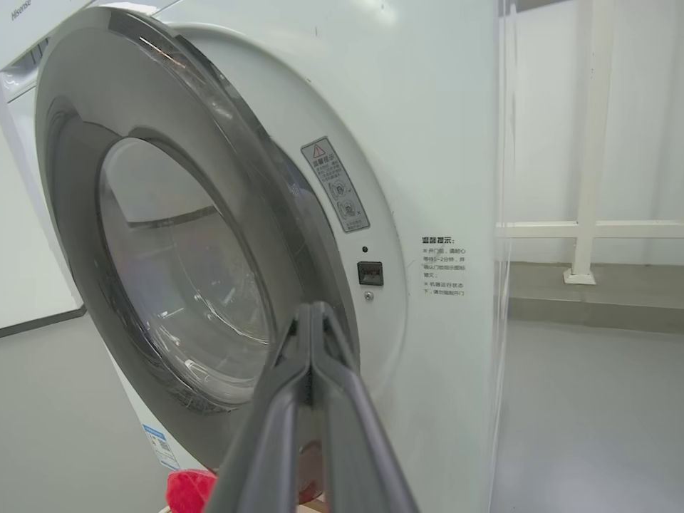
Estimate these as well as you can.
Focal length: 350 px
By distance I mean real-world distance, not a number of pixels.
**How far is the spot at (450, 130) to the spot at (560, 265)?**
about 104.9 cm

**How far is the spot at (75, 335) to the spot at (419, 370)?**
about 147.3 cm

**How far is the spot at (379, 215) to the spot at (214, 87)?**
about 16.0 cm

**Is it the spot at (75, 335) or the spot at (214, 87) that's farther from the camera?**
the spot at (75, 335)

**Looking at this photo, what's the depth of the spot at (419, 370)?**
about 31.6 cm

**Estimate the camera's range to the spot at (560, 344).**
about 92.4 cm

